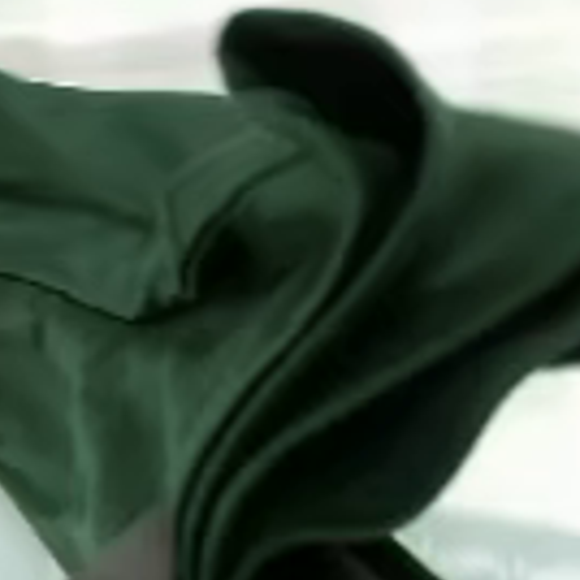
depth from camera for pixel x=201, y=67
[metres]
0.411 metres.
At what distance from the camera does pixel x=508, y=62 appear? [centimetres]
35.6 centimetres.
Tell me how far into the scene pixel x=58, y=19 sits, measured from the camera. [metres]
0.442 metres.
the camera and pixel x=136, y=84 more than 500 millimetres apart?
No.
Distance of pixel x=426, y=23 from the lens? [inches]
14.5 inches.
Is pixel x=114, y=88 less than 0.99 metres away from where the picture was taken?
Yes.
